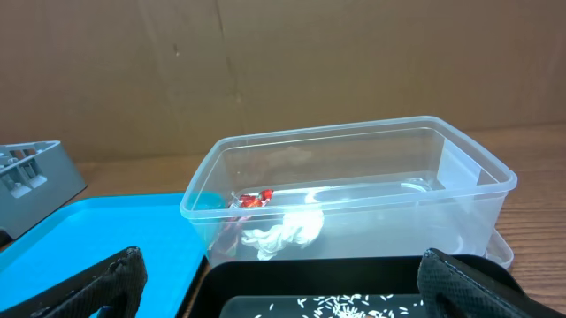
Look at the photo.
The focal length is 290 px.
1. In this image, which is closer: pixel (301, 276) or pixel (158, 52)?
pixel (301, 276)
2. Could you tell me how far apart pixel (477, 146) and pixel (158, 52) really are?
56.2 cm
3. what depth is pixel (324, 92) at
58.1 cm
